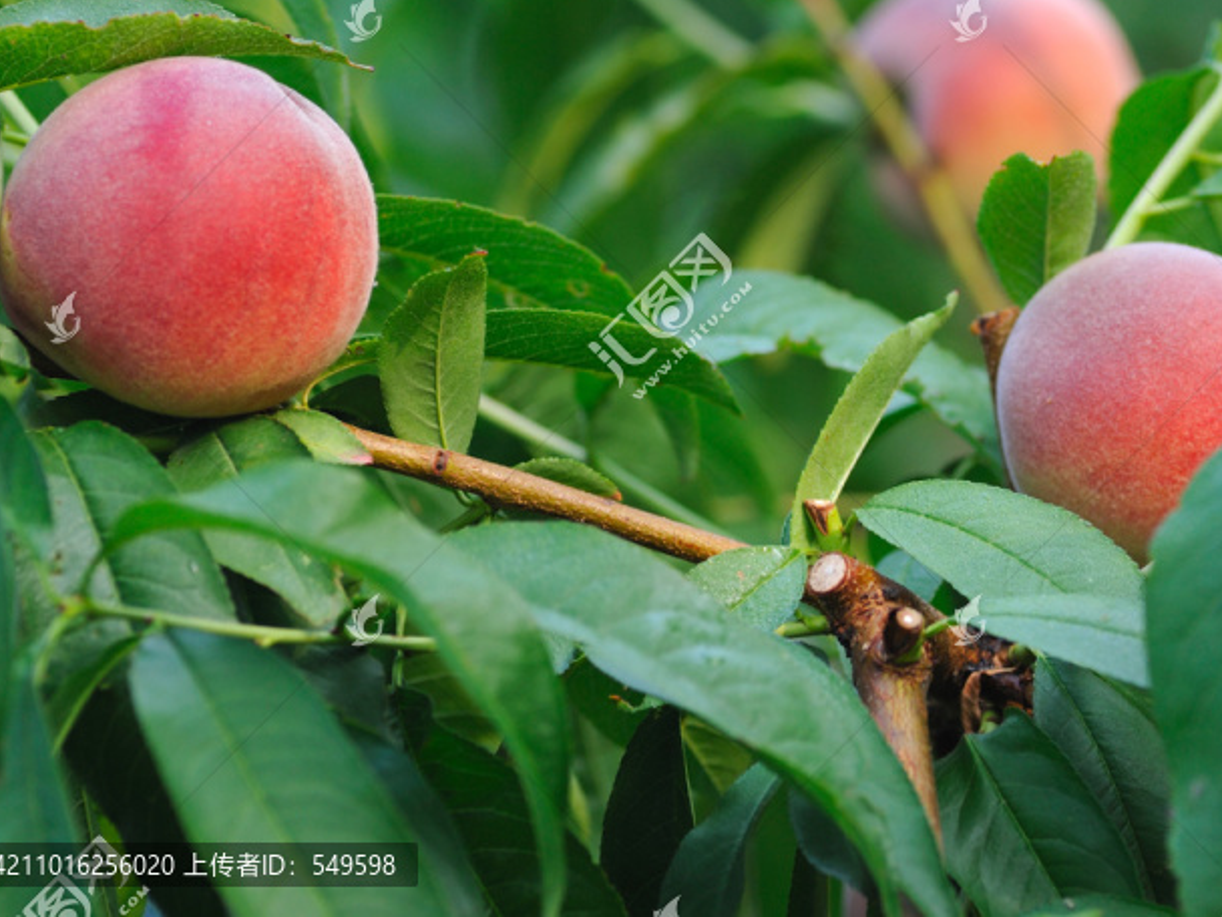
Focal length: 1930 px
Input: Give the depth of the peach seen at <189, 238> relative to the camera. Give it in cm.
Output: 34.9
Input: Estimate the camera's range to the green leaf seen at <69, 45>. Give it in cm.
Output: 34.3
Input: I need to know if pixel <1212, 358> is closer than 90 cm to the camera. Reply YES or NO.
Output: YES.
